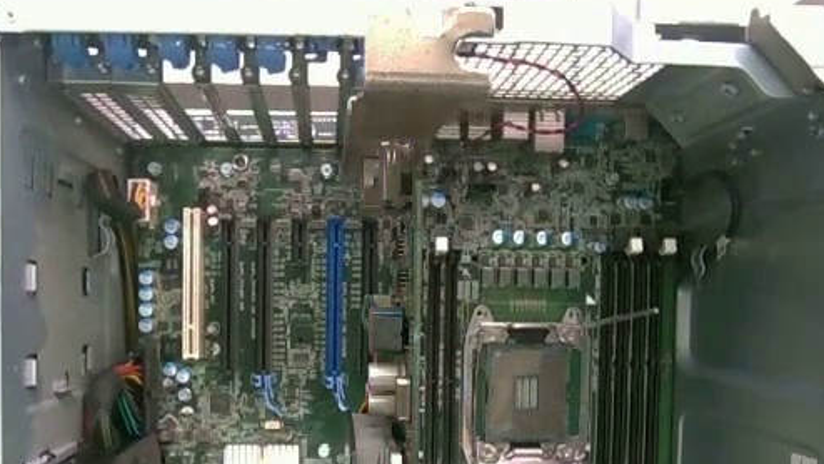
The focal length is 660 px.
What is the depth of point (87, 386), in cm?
32.6
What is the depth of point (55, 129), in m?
0.28
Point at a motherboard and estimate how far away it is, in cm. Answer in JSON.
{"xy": [494, 296], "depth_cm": 39.0}
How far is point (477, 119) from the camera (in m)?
0.37
